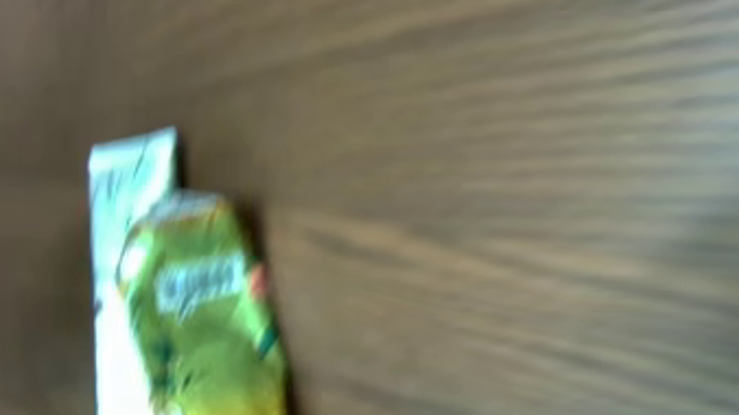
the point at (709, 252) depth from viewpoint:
8.7 in
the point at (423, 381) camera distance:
11.7 in
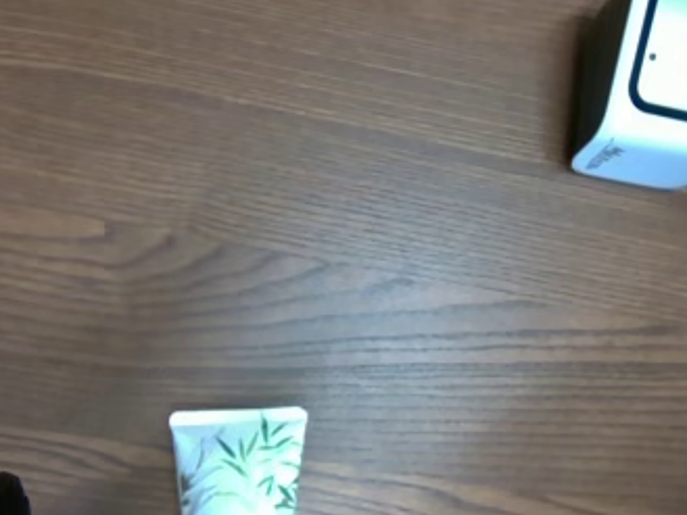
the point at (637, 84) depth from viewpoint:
15.4 in
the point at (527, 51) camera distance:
18.3 in
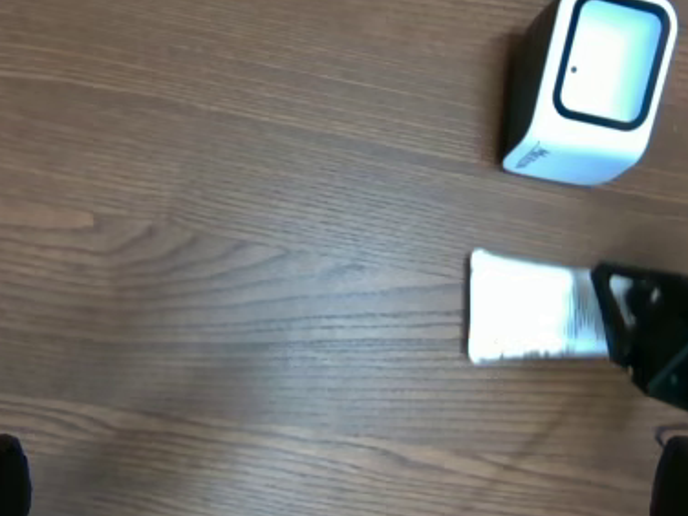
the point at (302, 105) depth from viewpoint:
17.2 in
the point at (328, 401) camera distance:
16.1 in
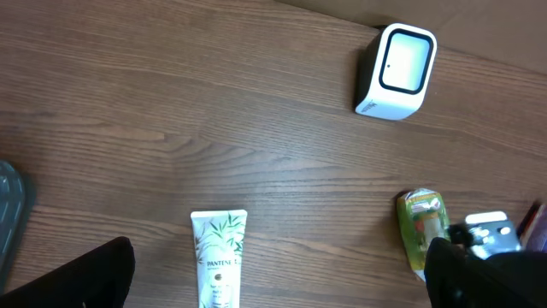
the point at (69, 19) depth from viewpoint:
15.5 in
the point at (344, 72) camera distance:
18.3 in
